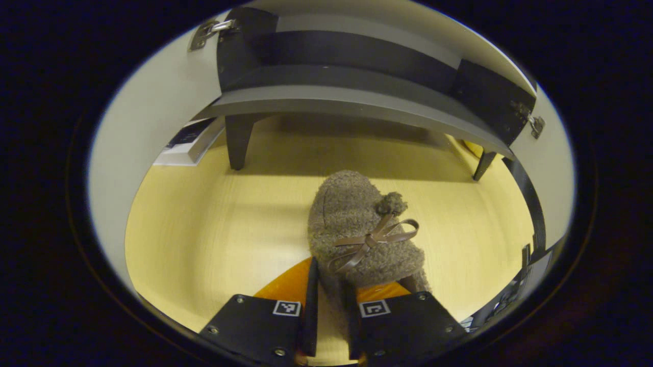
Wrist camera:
Work out how far the point at [207, 211] is from the camera's viewpoint. Give it in mm.
=> Roughly 180 millimetres
The point at [386, 248] is it farther from camera than the floor located at [203, 219]?
=> No
camera to the point at [327, 153] distance pls
Give it in mm.
=> Roughly 253 millimetres
Give the depth of the point at [243, 259] relative to the camera. Give it in mm.
=> Roughly 151 millimetres
Quick sanity check: the point at [441, 226] more than 90 millimetres out from the camera?
=> Yes
Estimate how far from the lens the point at [272, 222] is. Give it in mm.
=> Roughly 183 millimetres
how far away is the point at [457, 135] from the camera in this shot
Give it in mm.
=> Roughly 139 millimetres
Judging from the image, how far is the point at [457, 135] from the floor located at [203, 219], in mm?
=> Roughly 349 millimetres
